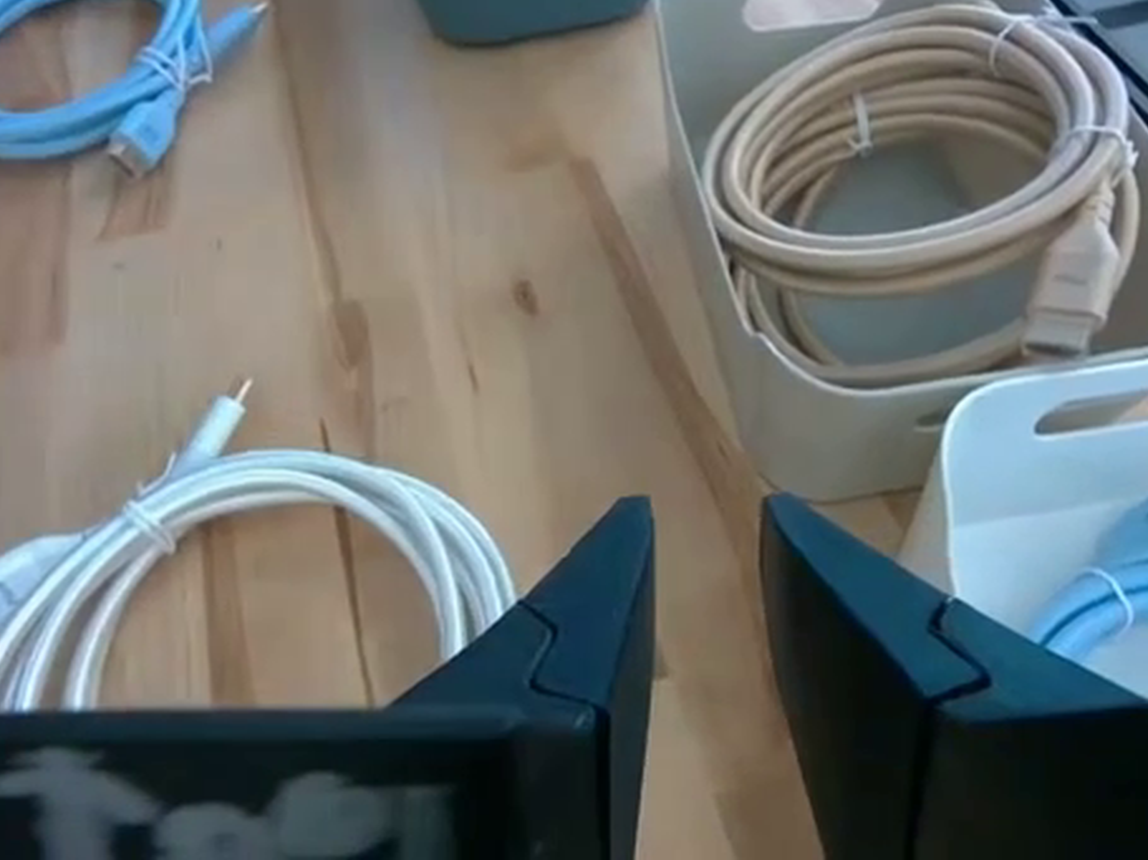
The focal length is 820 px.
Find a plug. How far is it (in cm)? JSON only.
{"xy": [1068, 308], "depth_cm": 21.0}
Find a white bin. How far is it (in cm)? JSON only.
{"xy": [838, 442], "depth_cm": 23.6}
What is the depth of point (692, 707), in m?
0.245
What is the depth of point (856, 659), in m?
0.077
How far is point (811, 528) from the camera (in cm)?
9.8
